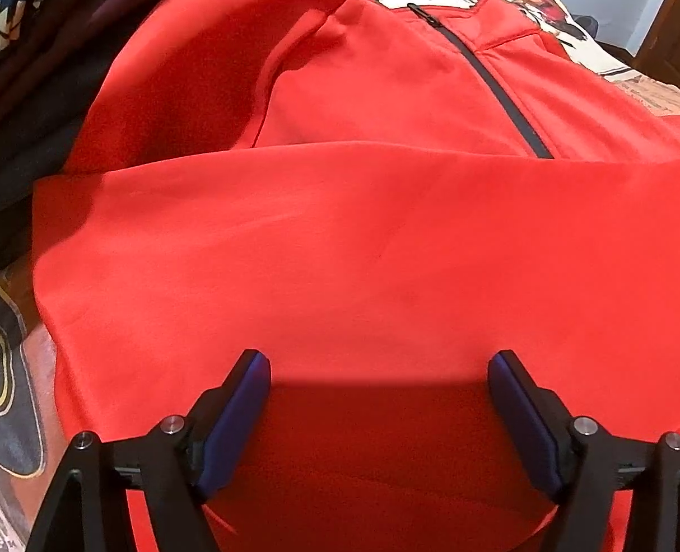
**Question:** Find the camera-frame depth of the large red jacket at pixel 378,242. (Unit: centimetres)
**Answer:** Looks like 12.0 centimetres.

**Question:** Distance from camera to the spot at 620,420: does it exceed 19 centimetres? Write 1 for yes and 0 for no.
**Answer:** 0

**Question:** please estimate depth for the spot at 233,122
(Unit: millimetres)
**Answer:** Maybe 148 millimetres.

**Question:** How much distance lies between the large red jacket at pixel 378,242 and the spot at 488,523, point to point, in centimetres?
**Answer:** Looks like 10.5 centimetres.

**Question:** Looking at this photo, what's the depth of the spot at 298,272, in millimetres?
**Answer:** Around 116 millimetres.

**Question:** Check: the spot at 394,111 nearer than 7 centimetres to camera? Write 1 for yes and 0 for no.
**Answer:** 0

